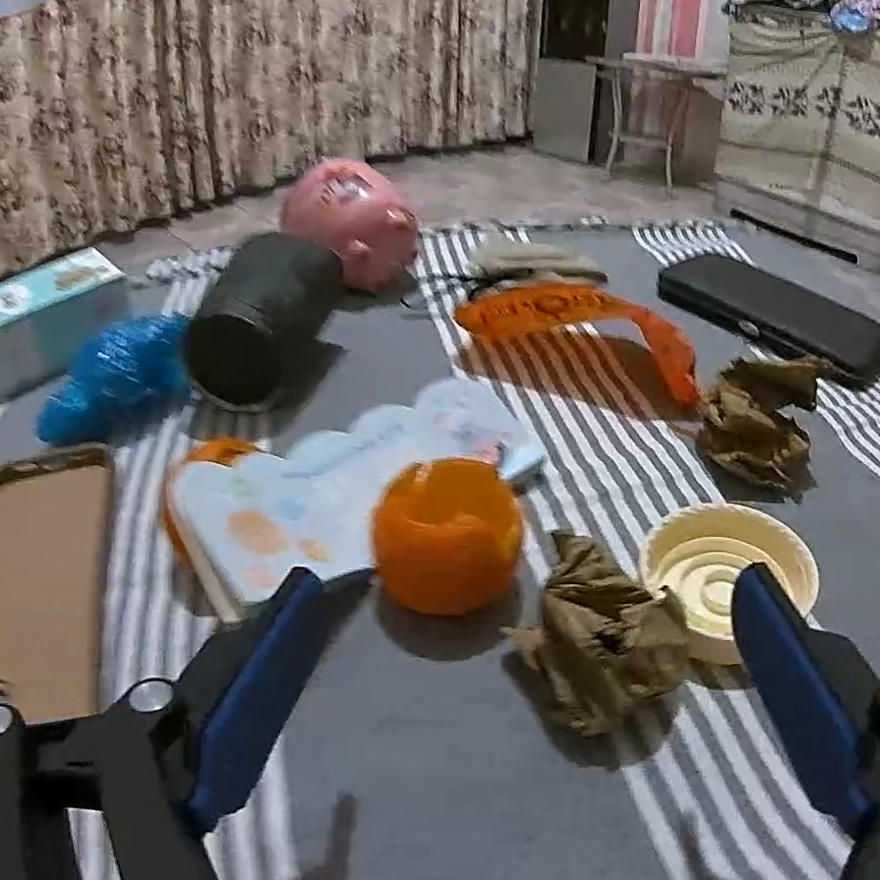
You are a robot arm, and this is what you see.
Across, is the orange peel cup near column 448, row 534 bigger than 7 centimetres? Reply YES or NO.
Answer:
NO
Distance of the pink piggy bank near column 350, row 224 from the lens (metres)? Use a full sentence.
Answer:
Along the camera's viewing axis, the pink piggy bank near column 350, row 224 is 0.334 metres out.
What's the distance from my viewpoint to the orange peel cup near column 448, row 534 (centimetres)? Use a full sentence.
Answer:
The z-distance from the camera to the orange peel cup near column 448, row 534 is 16.6 centimetres.
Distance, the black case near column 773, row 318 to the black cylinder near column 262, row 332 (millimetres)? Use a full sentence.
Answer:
In the real scene, the black case near column 773, row 318 and the black cylinder near column 262, row 332 are separated by 279 millimetres, point to point.
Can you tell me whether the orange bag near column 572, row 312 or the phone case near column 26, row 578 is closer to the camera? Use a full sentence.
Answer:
Of the phone case near column 26, row 578 and the orange bag near column 572, row 312, the one nearer the lens is the phone case.
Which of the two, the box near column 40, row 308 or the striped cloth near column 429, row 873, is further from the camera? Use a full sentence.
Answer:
Of the box near column 40, row 308 and the striped cloth near column 429, row 873, the one with the larger depth is the box.
